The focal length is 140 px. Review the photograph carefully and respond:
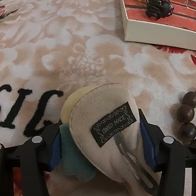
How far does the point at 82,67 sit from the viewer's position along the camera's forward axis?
16.4 cm

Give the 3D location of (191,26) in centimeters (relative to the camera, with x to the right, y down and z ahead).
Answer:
(19.3, -13.8, 21.9)

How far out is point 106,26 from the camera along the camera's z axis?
209 mm

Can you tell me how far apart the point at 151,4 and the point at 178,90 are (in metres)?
0.177

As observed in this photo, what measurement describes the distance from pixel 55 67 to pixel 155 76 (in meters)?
0.120

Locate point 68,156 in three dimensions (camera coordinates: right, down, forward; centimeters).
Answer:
(-2.0, 4.0, 9.1)

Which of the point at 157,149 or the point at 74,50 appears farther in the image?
the point at 74,50

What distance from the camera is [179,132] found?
0.385 ft

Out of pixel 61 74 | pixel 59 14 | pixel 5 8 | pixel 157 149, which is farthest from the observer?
pixel 5 8

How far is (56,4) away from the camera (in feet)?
0.876

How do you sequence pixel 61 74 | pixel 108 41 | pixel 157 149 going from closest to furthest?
1. pixel 157 149
2. pixel 61 74
3. pixel 108 41

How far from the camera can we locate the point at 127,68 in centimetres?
16.3

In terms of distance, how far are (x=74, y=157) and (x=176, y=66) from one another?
164 millimetres

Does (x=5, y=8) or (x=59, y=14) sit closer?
(x=59, y=14)

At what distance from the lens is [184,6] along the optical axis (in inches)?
11.26

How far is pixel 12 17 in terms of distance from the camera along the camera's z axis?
0.249 metres

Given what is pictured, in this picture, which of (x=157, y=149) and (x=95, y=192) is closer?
(x=157, y=149)

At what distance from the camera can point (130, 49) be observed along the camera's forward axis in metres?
0.181

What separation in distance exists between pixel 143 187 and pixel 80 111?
0.071m

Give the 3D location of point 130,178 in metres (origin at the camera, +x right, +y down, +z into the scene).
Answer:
(0.022, 0.057, 0.087)

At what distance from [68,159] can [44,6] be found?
322 millimetres

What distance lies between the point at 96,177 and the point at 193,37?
211 mm

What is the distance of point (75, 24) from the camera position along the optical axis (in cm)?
21.1
